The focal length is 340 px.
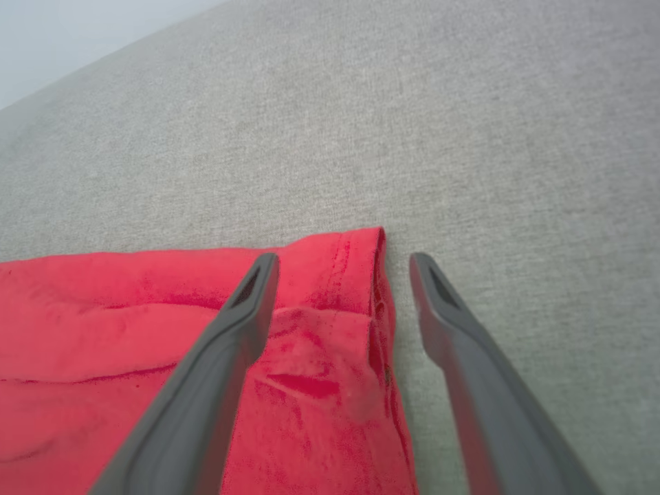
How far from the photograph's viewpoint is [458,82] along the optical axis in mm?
179

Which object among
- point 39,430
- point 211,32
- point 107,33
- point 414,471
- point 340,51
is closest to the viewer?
point 414,471

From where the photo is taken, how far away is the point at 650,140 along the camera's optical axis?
0.14 m

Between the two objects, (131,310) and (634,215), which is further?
(131,310)

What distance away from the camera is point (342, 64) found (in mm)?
217

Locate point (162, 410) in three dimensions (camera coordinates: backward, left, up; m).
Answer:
(-0.062, 0.031, -0.030)

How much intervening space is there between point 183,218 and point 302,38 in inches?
6.32

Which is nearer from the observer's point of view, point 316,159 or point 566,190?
point 566,190

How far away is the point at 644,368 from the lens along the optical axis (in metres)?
0.11

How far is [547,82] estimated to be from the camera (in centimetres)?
16.2

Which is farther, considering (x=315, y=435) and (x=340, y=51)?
(x=340, y=51)

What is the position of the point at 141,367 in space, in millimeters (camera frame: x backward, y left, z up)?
(-158, 88, -56)

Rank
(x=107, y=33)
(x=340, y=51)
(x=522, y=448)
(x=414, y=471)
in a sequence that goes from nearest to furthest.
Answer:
(x=522, y=448) → (x=414, y=471) → (x=340, y=51) → (x=107, y=33)

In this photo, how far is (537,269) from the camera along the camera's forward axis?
0.432 ft

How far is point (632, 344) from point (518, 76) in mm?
136

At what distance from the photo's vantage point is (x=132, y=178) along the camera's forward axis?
238 mm

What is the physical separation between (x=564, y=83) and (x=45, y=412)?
0.32 metres

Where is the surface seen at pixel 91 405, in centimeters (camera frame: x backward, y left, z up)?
(-16.9, 12.1, -8.0)

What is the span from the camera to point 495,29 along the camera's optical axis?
0.19m

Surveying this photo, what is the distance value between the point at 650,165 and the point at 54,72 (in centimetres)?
86.3

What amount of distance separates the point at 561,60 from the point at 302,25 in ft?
0.61

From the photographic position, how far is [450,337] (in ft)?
0.25
